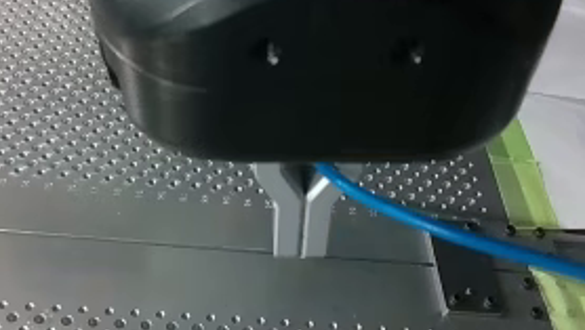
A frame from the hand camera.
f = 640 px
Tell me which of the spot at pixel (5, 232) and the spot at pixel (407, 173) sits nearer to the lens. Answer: the spot at pixel (5, 232)
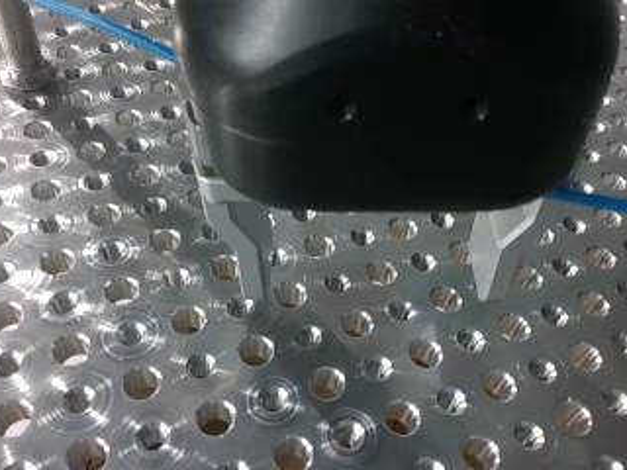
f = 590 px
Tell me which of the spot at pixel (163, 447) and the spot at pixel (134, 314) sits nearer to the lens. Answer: the spot at pixel (163, 447)
